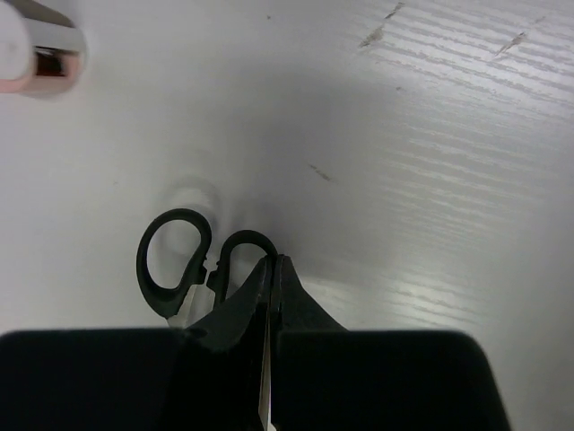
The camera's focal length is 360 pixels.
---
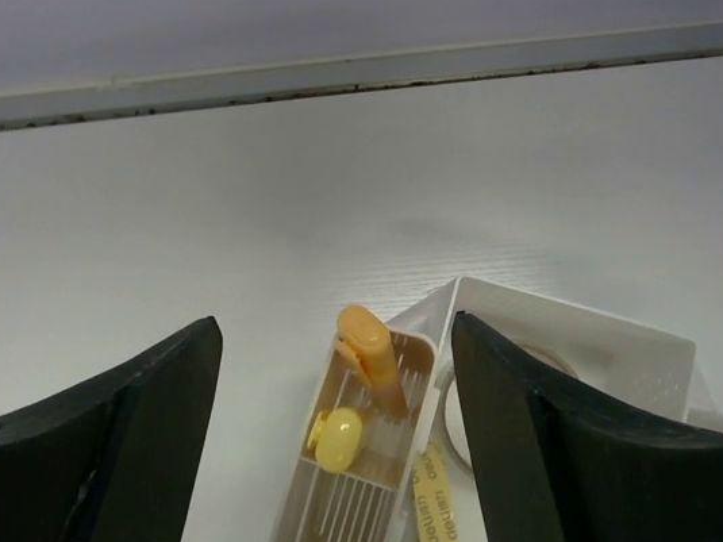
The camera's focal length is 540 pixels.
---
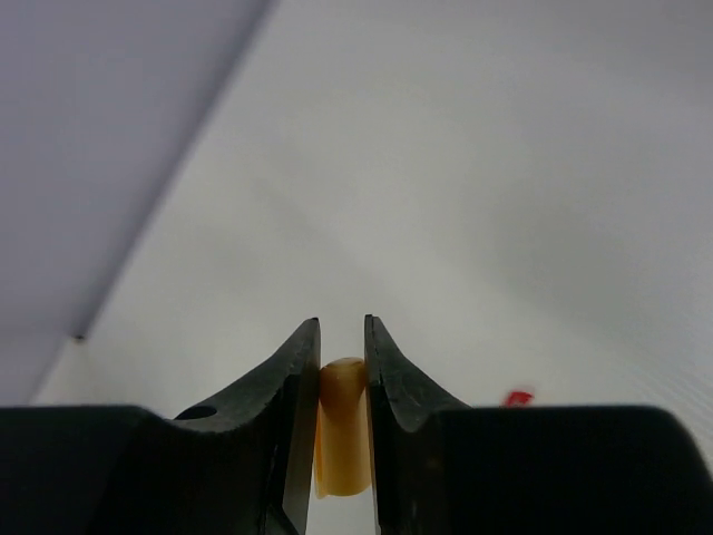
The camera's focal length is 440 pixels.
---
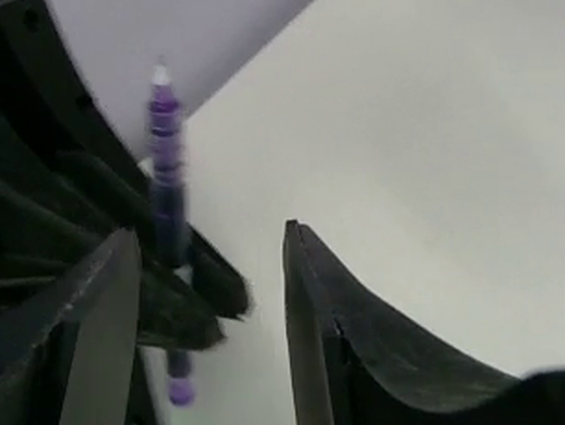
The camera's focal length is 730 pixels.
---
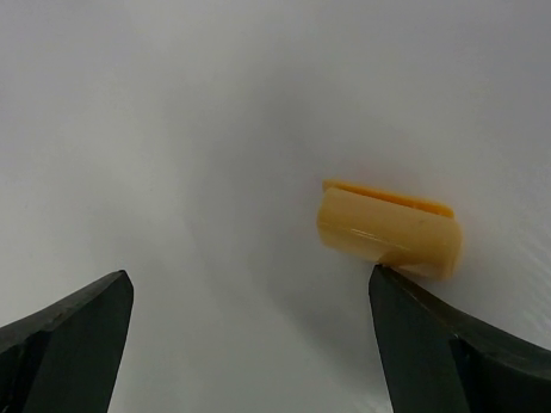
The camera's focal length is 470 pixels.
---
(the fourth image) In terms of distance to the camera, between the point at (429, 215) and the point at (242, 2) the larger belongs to the point at (242, 2).
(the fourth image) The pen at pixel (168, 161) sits 7.7 inches from the camera.
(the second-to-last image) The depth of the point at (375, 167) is 19.5 inches.
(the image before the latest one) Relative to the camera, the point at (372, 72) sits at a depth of 21.4 inches.
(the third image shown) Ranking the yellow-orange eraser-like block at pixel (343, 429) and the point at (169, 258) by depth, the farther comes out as the point at (169, 258).
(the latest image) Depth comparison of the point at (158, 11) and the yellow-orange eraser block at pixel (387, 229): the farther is the point at (158, 11).
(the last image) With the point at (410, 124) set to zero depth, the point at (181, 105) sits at 1.4 inches.
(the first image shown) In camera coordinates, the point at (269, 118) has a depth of 5.5 inches.
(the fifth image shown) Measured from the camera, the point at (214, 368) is 6.9 inches away.
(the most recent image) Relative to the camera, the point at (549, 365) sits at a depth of 2.9 inches.
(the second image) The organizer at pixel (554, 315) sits 10.8 inches from the camera.
